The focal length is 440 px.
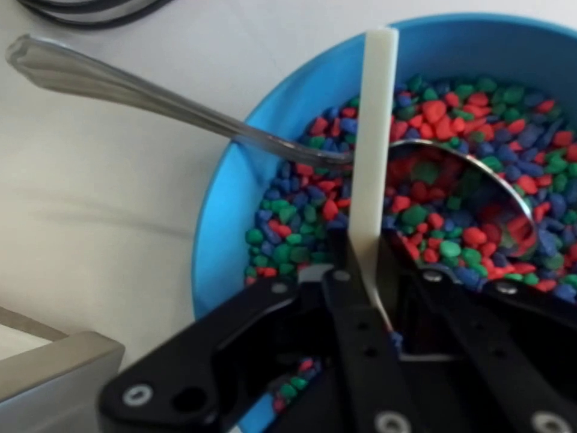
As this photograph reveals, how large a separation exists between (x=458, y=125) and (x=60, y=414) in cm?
21.3

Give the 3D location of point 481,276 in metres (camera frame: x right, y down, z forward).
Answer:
(0.071, 0.022, 0.163)

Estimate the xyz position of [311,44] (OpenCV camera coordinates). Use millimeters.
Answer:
(12, -87, 224)

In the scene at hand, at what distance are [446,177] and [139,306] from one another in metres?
0.170

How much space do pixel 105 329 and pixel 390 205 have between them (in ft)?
0.560

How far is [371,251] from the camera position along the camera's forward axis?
0.502 ft

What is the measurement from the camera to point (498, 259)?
0.545ft

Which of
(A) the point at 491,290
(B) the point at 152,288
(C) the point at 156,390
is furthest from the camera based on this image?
(B) the point at 152,288

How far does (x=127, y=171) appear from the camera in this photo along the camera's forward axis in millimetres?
242

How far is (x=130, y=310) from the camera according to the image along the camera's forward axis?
24.0cm

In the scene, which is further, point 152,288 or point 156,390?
point 152,288

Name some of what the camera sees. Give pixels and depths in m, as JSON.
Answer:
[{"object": "round blue bowl", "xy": [222, 238], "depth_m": 0.169}, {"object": "white spoon", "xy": [374, 132], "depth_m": 0.145}, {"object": "metal spoon", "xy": [150, 98], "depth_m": 0.148}]

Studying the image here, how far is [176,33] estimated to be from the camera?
0.239 m

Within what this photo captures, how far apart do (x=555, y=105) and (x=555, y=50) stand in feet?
0.073

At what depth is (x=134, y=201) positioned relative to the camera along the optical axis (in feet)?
0.790

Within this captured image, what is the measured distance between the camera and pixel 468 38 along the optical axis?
0.151 m

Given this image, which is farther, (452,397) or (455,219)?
(455,219)

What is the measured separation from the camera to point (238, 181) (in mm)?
168
